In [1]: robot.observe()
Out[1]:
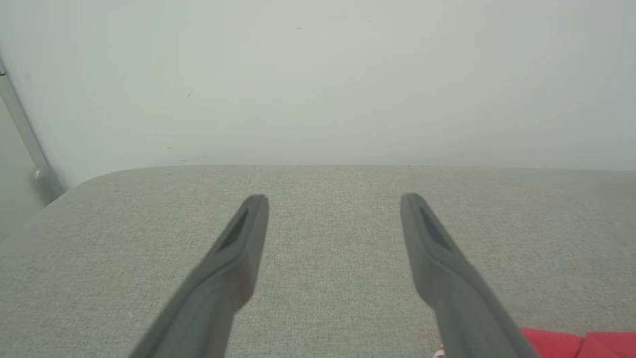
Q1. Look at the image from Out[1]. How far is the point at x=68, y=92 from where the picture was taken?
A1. 68.4 cm.

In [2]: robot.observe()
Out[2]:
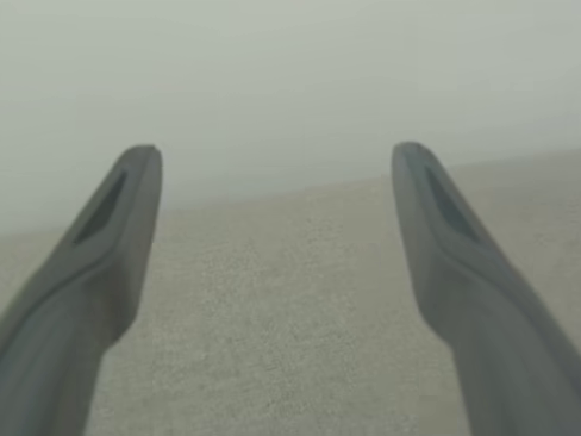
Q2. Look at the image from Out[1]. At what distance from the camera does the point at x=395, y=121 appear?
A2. 64.1 cm.

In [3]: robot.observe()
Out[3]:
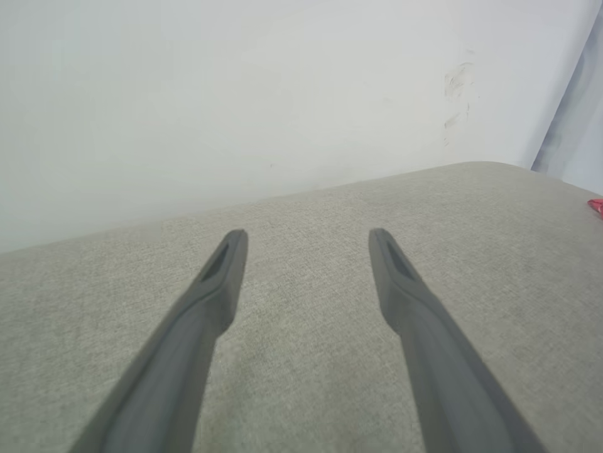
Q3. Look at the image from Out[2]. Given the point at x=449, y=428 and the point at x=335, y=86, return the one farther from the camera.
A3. The point at x=335, y=86.

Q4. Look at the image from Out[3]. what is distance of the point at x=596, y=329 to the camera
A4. 18.9 cm.

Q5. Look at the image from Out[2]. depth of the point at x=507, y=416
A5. 6.6 cm.

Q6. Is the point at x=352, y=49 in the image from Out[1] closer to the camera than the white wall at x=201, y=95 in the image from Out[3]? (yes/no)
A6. No.

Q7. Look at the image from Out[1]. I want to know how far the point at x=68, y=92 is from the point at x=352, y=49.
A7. 55.8 cm.

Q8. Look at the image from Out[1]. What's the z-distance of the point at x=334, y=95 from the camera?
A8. 63.0 cm.

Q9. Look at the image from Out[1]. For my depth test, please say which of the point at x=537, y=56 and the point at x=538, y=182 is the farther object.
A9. The point at x=537, y=56.

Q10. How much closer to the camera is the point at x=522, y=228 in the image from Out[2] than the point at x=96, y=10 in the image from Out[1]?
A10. 19.2 cm.

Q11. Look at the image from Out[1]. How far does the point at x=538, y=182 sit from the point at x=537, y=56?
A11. 28.0 cm.

